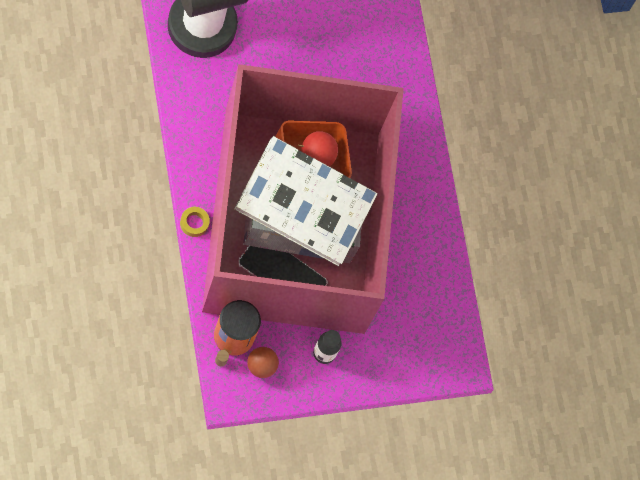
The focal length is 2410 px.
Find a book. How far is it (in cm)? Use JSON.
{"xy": [305, 201], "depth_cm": 427.1}
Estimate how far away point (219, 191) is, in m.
4.342
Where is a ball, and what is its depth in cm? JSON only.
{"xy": [263, 362], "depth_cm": 430.2}
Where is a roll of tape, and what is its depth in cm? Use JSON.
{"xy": [190, 230], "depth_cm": 440.0}
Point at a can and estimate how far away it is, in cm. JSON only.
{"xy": [237, 327], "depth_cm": 425.9}
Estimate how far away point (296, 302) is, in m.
4.264
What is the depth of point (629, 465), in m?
5.202
